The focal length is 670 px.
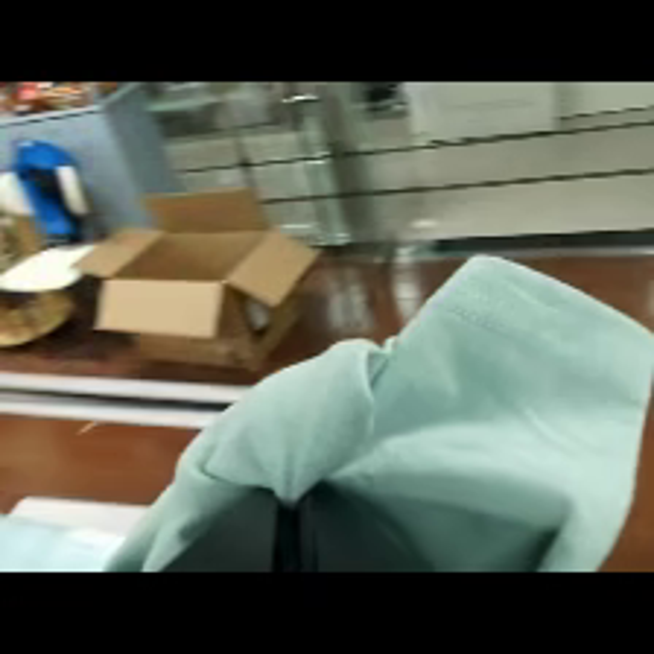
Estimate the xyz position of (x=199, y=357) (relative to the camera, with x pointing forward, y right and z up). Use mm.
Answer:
(2405, -301, 24)

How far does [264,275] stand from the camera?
2.299 m

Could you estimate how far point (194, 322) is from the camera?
7.328 ft

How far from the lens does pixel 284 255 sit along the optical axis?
95.06 inches

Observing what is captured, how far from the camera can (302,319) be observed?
249.9 cm

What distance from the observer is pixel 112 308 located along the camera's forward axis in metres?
2.399

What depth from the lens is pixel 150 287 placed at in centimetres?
231.5

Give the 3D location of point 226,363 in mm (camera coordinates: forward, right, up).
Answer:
(2365, -203, 3)

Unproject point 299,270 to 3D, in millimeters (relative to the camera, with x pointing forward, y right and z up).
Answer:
(2413, 56, 340)

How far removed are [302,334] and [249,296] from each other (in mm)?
268

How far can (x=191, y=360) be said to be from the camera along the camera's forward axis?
2441 millimetres

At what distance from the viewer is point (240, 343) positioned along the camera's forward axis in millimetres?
2277

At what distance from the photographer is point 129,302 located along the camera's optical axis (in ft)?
7.754
